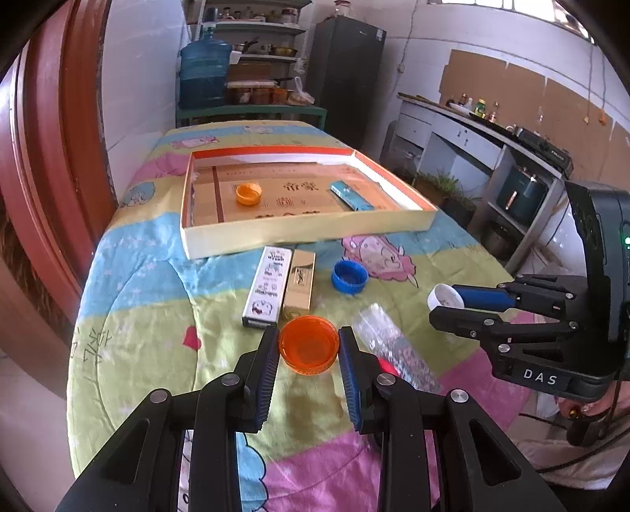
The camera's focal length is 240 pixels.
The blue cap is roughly 1.2 inches across.
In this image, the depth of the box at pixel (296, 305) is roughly 6.5 inches.
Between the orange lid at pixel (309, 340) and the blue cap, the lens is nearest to the orange lid.
